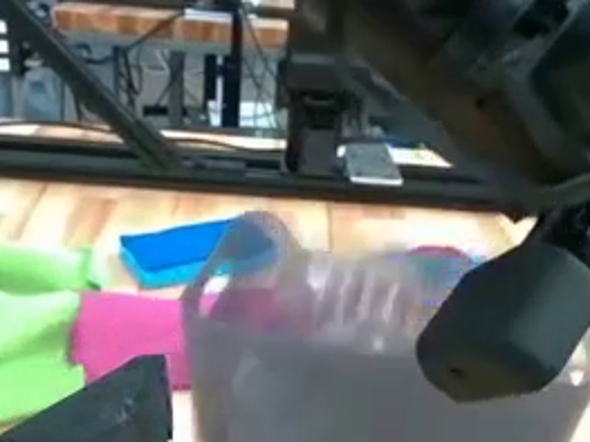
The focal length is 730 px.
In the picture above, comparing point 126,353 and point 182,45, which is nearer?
point 126,353

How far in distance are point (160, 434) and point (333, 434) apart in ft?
0.804

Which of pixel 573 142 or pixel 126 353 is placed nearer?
pixel 573 142

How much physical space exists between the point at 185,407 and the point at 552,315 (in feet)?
0.825

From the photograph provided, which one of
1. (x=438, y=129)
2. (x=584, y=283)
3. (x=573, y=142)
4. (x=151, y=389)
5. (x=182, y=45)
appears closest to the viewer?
(x=151, y=389)

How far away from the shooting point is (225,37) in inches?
63.42

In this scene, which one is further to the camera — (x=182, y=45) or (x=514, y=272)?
(x=182, y=45)

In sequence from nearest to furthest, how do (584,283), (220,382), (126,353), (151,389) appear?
(151,389), (584,283), (220,382), (126,353)

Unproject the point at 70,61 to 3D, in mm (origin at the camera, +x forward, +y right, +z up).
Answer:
(645, -191, 135)

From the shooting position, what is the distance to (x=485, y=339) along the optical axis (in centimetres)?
20.2

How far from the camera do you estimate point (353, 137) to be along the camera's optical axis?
761mm

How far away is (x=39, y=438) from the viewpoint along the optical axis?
77 millimetres

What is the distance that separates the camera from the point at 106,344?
1.386ft

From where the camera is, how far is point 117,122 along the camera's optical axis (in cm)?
66.7

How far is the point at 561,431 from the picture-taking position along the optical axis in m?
0.314

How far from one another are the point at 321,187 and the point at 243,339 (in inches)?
15.07

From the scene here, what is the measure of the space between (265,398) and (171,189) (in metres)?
0.391

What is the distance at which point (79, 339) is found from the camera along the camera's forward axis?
1.387 feet

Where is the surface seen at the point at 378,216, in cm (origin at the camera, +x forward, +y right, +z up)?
(67.0, 7.6, 0.4)

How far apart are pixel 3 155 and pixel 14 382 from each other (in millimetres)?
364

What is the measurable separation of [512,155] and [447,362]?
7.0 cm

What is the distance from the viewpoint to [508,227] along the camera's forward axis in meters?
0.671

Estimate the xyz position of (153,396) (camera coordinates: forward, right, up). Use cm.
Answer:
(9.7, -1.9, -2.3)
